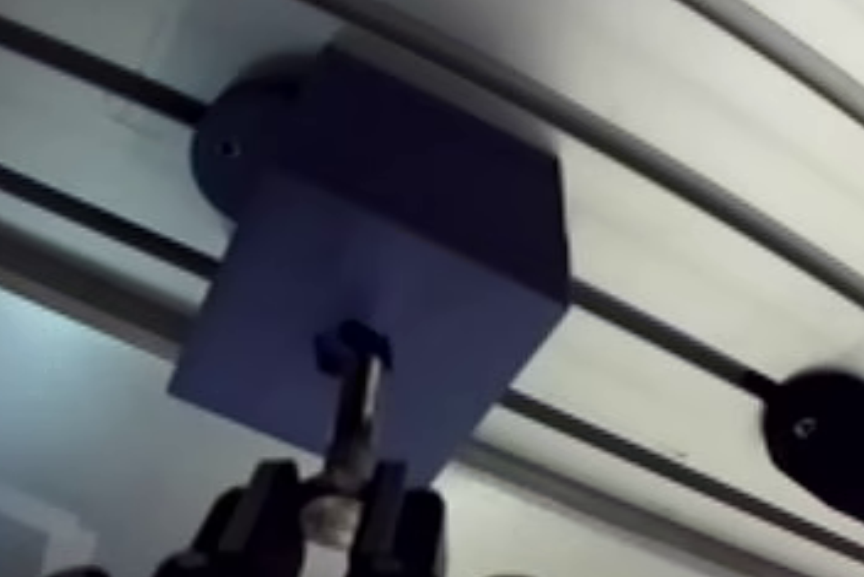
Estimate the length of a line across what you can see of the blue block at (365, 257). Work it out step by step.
Actual span ≈ 9.8 cm
Endpoints: (290, 443), (431, 97)
Span in the image = √((431 - 290)² + (443 - 97)²) = 374 px
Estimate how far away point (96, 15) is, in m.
0.228
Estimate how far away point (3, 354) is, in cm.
29.5
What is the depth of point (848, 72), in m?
0.238
